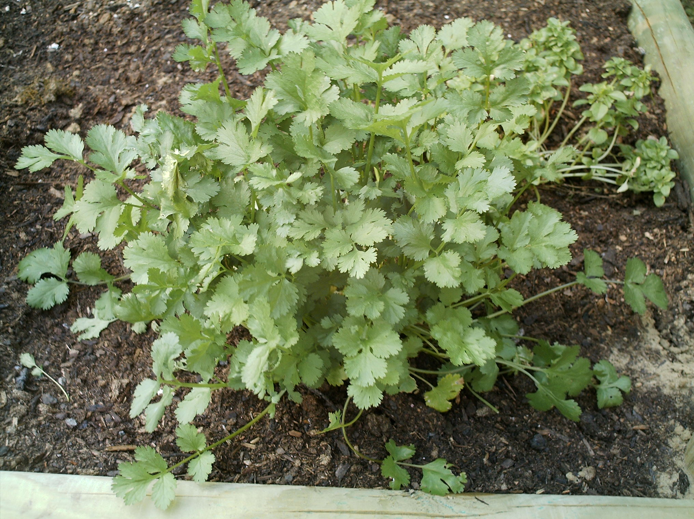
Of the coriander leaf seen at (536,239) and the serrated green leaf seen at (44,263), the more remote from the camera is the serrated green leaf.
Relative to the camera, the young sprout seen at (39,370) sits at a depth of 53.0 cm.
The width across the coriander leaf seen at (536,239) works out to 4.6 cm.
